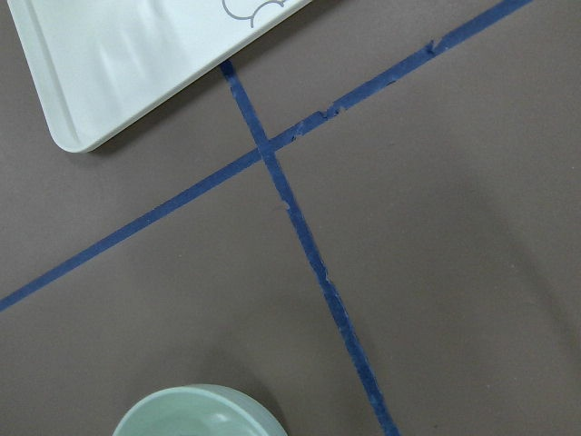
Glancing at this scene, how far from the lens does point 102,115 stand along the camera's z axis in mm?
360

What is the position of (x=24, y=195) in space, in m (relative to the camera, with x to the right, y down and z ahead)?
(-0.248, -0.019, 0.389)

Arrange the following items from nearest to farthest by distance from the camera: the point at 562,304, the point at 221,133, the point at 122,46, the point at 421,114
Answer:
the point at 562,304 < the point at 421,114 < the point at 221,133 < the point at 122,46

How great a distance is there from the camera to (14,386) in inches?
14.97

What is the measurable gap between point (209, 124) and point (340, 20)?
0.403 feet

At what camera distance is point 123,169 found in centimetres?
35.1

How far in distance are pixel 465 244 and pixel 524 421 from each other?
0.352 feet

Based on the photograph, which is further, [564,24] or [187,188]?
[187,188]

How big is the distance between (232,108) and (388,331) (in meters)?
0.196

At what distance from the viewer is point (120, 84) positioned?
1.166 ft

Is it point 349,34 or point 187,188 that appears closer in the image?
point 349,34

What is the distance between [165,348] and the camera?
12.90 inches

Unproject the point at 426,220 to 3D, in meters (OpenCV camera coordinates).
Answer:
(0.086, 0.002, 0.268)

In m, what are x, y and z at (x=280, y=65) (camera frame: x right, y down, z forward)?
(-0.008, -0.111, 0.308)

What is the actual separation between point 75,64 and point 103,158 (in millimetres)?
93

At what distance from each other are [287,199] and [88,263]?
0.188 metres

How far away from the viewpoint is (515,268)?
0.250 metres

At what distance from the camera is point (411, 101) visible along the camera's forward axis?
27.5 cm

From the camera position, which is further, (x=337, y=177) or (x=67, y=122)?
(x=67, y=122)

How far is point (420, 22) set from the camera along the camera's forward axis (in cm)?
27.6

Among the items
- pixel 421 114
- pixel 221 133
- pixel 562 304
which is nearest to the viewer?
pixel 562 304

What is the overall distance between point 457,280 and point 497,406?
77mm

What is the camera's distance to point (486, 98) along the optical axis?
26.0 cm
